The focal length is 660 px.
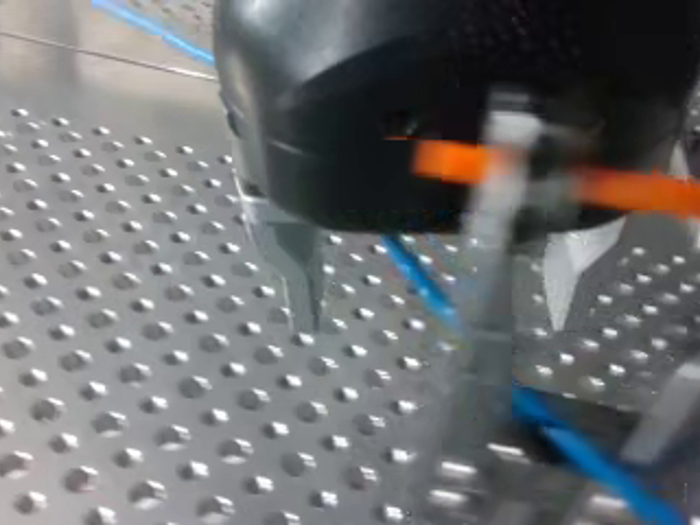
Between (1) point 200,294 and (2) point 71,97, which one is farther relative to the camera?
(2) point 71,97

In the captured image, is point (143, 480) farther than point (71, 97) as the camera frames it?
No

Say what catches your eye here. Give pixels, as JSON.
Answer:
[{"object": "blue cable", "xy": [414, 281]}, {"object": "orange-tabbed fork clip", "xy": [617, 195]}]

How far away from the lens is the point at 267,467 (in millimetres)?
208

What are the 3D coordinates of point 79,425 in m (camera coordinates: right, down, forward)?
(-0.084, 0.051, 0.212)

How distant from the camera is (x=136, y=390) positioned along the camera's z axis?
8.82 inches

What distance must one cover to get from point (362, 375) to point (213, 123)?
171 mm

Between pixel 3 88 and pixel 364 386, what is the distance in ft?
0.801

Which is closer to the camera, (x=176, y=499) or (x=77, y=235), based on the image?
(x=176, y=499)

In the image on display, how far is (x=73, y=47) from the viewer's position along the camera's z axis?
0.383 meters

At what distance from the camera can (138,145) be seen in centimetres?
32.3

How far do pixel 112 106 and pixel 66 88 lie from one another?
0.027 m

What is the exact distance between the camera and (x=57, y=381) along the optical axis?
0.223m

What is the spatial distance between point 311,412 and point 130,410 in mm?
58

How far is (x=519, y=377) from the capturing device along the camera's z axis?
9.70 inches

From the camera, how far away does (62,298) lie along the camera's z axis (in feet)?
0.817

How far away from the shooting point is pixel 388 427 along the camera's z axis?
223mm

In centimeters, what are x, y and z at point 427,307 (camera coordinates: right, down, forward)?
(3.2, 1.8, 26.8)
